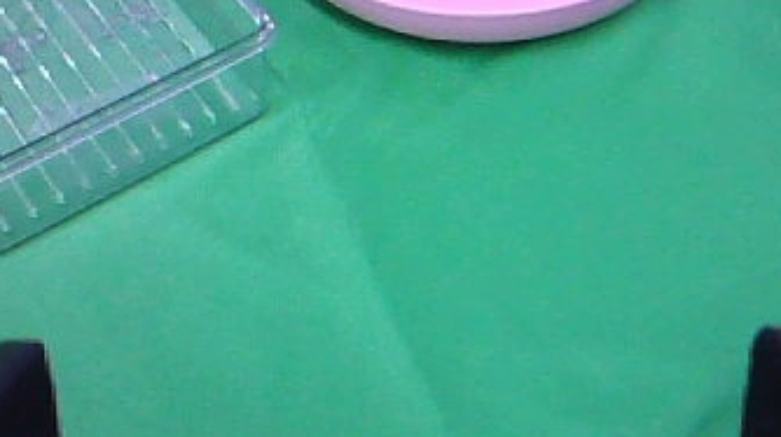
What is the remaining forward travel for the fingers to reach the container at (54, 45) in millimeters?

about 372 millimeters

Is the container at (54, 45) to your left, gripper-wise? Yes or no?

yes

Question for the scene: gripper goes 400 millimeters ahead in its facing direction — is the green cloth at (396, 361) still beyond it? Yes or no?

no

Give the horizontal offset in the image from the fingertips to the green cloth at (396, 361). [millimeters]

4 millimeters to the right

